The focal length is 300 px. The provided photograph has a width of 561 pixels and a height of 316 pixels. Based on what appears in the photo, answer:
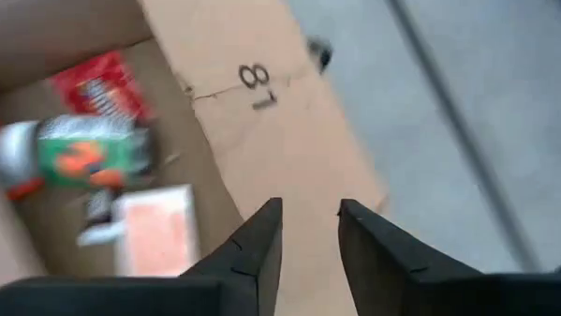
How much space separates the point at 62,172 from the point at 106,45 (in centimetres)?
13.0

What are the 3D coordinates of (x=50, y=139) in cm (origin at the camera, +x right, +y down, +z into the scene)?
(-20.1, -1.6, 26.4)

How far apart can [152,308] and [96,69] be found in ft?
1.140

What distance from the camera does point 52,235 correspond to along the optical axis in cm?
28.9

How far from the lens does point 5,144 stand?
0.260 metres

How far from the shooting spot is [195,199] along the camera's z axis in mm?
319

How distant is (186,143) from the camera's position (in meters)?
0.324

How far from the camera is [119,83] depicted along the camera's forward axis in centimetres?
31.7

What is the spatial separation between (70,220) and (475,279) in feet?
1.135

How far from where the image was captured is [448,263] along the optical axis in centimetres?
6.0

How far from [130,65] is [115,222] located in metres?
0.164

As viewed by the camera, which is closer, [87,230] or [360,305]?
[360,305]

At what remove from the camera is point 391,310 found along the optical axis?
0.215ft

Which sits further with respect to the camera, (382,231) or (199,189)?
(199,189)

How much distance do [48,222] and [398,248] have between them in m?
0.336

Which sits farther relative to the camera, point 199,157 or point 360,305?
point 199,157

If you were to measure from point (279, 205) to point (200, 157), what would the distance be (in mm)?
245

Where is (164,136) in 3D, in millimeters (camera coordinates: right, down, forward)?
(-121, -23, 319)

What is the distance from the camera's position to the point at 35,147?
0.264 metres

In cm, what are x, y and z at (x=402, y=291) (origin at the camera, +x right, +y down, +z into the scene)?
(2.4, 2.7, 6.0)

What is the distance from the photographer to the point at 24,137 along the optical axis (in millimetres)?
263
